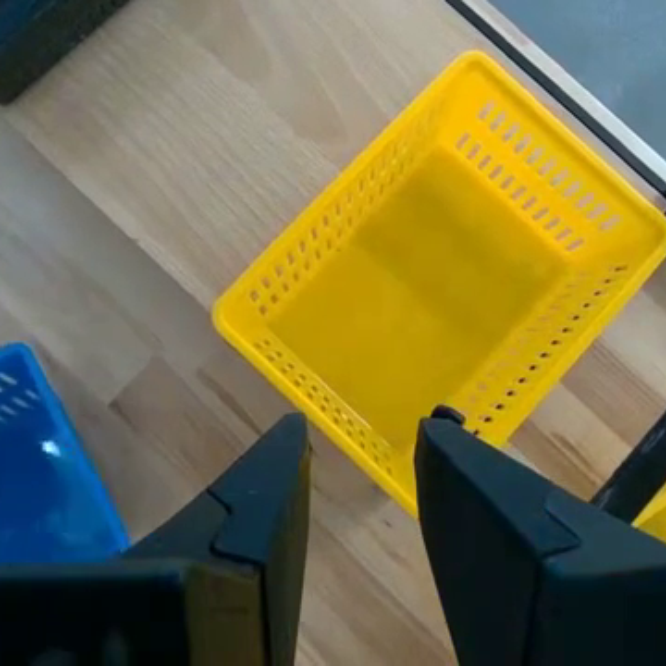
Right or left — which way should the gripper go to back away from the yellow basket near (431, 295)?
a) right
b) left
b
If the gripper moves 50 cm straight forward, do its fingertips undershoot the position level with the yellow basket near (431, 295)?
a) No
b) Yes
a
